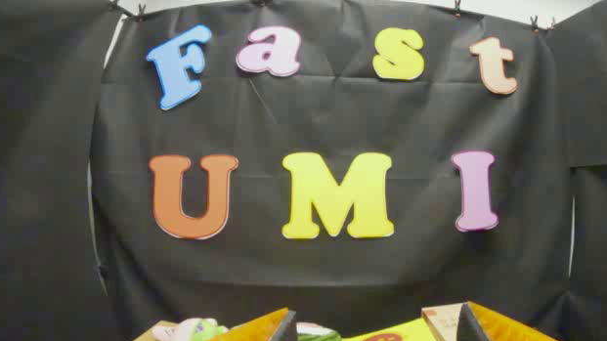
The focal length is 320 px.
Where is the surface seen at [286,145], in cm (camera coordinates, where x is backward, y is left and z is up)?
(-100.5, 5.5, 9.2)

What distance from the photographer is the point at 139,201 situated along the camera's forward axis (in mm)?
1014

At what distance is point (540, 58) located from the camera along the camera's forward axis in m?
0.91

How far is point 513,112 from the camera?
90.4 cm

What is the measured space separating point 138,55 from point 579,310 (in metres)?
2.07

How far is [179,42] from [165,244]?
0.85 m

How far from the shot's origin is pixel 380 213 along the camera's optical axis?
0.96 m

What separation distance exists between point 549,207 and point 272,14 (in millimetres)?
1314

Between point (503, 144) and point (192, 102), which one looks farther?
point (192, 102)

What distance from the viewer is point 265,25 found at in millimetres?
1053

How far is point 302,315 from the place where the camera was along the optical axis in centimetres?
92.8

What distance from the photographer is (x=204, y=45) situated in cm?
106.3

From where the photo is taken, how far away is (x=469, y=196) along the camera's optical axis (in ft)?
3.02

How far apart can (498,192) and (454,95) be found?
418mm

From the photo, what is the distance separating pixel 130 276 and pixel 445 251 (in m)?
1.15

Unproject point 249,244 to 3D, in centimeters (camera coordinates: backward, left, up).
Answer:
(-97.9, 18.0, -26.7)

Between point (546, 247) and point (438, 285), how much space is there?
437mm

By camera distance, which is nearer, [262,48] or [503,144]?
[503,144]

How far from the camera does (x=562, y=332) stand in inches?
29.78

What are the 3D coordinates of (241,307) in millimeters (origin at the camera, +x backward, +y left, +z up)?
(-950, 230, -512)
